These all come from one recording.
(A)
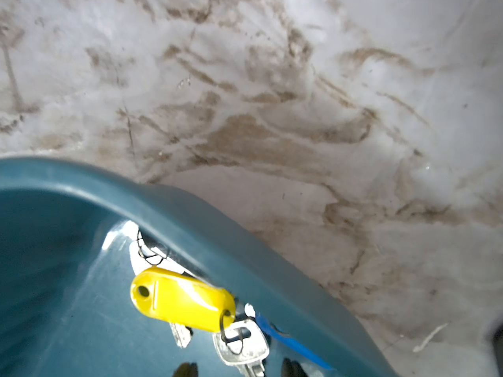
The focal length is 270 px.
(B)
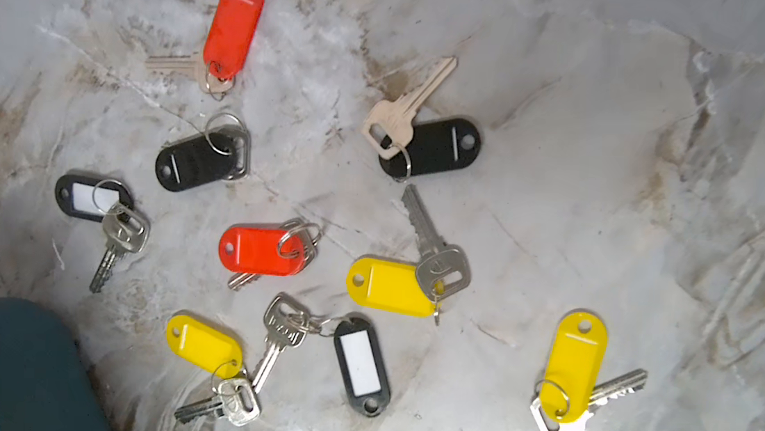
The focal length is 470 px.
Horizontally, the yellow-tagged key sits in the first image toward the left.
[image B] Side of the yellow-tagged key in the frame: left.
